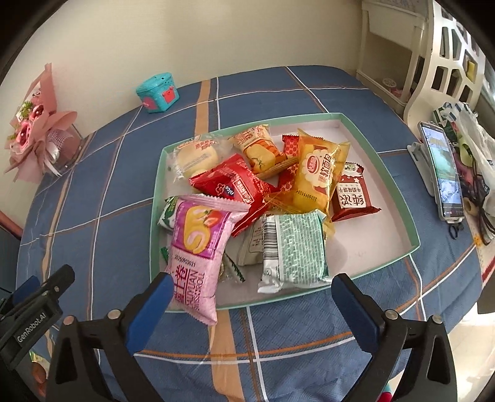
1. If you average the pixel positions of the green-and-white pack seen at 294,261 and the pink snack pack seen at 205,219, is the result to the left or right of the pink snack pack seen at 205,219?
Right.
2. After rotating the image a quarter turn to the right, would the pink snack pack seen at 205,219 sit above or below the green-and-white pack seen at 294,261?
Above.
